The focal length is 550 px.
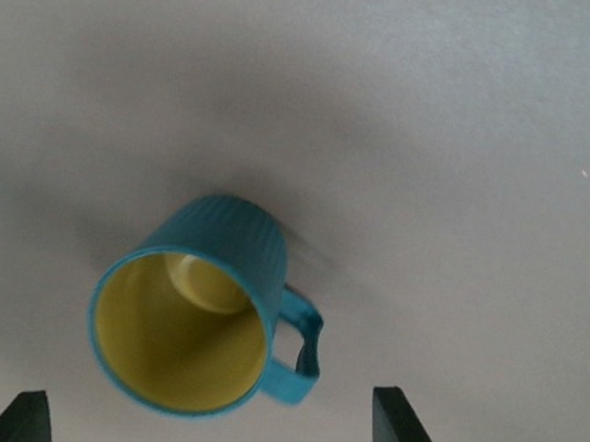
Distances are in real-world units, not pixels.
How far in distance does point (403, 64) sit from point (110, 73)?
0.155 metres

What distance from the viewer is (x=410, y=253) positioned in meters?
0.305

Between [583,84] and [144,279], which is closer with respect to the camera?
[583,84]

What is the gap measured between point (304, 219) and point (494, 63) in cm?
12.3

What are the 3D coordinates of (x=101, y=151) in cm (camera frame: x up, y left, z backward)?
(4.0, 11.0, -30.4)

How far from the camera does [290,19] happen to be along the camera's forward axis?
27.3cm

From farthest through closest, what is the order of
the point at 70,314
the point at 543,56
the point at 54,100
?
1. the point at 70,314
2. the point at 54,100
3. the point at 543,56

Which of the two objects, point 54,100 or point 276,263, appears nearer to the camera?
point 276,263

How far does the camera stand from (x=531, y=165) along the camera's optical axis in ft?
0.932

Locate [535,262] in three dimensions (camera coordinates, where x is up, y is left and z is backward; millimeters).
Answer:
(-21, -125, -299)

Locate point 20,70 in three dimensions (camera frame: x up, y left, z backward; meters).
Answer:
(0.085, 0.155, -0.294)

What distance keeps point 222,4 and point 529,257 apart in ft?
0.677

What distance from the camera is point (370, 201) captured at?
298mm

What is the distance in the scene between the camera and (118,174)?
0.308 m

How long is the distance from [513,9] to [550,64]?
0.032 metres

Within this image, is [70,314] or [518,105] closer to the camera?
[518,105]

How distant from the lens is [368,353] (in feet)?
1.068

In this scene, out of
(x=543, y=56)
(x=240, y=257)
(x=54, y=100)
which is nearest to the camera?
(x=240, y=257)

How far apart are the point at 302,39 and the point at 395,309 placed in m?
0.156

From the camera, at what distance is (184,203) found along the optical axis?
309mm

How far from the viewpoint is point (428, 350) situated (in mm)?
321

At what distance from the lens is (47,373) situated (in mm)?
355

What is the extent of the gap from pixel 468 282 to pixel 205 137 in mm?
162
